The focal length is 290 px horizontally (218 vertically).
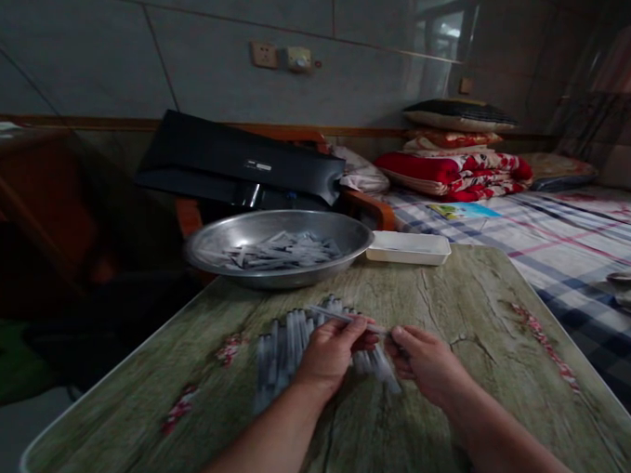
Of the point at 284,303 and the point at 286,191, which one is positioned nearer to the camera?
the point at 284,303

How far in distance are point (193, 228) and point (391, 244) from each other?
50.3 centimetres

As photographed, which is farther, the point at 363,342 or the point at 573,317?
the point at 573,317

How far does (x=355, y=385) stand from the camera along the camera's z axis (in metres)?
0.372

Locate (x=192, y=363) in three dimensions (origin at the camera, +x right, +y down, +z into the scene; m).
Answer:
(-0.164, 0.237, 0.445)

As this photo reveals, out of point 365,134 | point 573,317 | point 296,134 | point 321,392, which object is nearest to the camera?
point 321,392

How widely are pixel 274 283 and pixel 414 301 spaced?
11.22 inches

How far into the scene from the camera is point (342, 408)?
1.126ft

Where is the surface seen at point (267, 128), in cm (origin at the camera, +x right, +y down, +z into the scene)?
(-17.7, -58.6, 129.5)

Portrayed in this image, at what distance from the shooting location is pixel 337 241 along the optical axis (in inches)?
29.40

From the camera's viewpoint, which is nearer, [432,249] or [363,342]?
[363,342]

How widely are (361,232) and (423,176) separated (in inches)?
27.10

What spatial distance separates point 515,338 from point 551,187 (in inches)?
61.29

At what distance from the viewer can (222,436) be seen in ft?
1.100

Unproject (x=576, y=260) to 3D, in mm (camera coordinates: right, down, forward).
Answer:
(735, 88, 669)

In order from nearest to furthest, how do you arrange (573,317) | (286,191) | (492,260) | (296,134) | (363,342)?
1. (363,342)
2. (573,317)
3. (492,260)
4. (286,191)
5. (296,134)

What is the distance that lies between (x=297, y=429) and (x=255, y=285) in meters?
0.367

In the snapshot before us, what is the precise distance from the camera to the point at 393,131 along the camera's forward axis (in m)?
1.549

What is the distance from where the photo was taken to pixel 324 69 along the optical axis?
1.250 m

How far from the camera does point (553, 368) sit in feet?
1.139

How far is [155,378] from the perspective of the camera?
42.8 centimetres

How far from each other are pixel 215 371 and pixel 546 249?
90.7 cm

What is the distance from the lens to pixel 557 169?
1.437m
